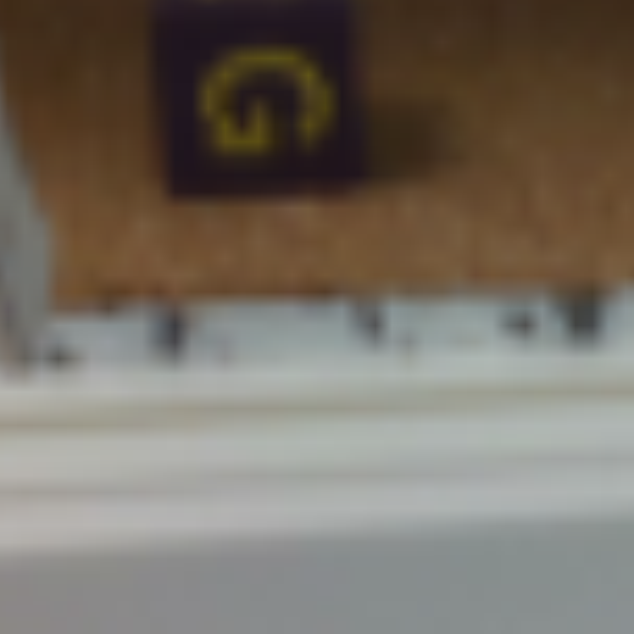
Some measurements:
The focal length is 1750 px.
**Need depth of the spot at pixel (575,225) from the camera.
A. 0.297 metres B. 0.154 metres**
A.

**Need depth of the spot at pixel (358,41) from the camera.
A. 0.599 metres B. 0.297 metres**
B.

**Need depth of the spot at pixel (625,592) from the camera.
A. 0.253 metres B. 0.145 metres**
A.

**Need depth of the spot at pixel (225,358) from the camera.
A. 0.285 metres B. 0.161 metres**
A.

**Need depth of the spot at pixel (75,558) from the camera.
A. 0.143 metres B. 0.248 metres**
B.

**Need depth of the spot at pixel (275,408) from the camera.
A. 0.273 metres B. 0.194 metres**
A.

